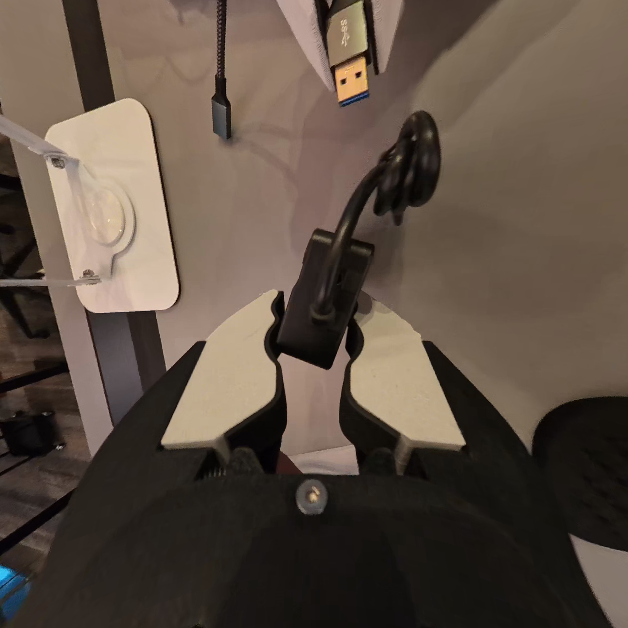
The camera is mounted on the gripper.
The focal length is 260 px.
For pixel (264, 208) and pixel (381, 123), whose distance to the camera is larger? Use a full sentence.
Seen from the camera, of pixel (264, 208) and pixel (381, 123) the further one is pixel (264, 208).
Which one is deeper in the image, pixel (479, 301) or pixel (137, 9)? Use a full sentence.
Looking at pixel (137, 9) and pixel (479, 301), the one further back is pixel (137, 9).
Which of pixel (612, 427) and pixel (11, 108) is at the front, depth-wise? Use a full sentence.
Measured from the camera, the closer of pixel (612, 427) and pixel (11, 108) is pixel (612, 427).
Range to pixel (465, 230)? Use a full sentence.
Pixel (465, 230) has a depth from the camera of 0.218 m.
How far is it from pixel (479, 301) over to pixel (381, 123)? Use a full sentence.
Pixel (479, 301) and pixel (381, 123) are 0.171 m apart.
